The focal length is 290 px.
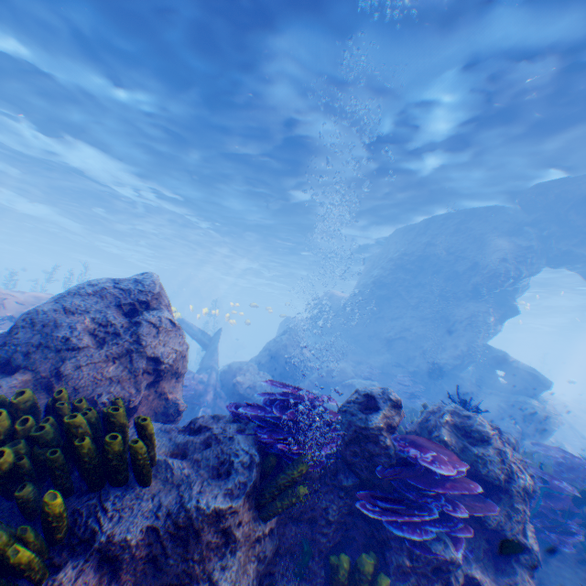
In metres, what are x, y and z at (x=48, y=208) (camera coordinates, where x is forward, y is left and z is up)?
(27.14, 22.69, 7.85)

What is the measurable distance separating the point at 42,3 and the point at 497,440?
1560 cm

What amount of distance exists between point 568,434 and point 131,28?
32.3m

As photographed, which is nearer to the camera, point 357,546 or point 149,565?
point 149,565

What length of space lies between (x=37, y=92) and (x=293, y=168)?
11.4m

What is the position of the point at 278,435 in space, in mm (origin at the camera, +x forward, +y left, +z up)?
(3293, 160, -1600)

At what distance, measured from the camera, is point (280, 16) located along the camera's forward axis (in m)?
8.09

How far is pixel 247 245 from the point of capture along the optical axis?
95.6ft

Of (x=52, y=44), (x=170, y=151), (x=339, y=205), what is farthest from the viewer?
(x=339, y=205)

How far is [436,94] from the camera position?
31.9ft

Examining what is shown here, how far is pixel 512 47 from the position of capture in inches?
314

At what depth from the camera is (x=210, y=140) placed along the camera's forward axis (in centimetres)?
1387

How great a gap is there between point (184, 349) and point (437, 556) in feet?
14.6

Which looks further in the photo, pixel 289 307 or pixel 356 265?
pixel 289 307

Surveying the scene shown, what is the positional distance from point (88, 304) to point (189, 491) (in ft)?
9.91

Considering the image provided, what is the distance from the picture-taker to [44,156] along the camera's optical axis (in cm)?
1772

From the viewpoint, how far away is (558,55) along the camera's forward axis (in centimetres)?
800

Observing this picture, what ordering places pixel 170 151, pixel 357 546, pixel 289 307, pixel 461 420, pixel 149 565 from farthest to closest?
pixel 289 307 > pixel 170 151 > pixel 461 420 > pixel 357 546 > pixel 149 565

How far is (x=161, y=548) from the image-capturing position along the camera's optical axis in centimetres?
244

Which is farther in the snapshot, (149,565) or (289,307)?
(289,307)

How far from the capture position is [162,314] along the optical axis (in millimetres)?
4648

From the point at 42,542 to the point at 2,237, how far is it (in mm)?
59301

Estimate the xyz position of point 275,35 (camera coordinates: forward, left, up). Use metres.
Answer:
(8.62, 0.53, 7.59)
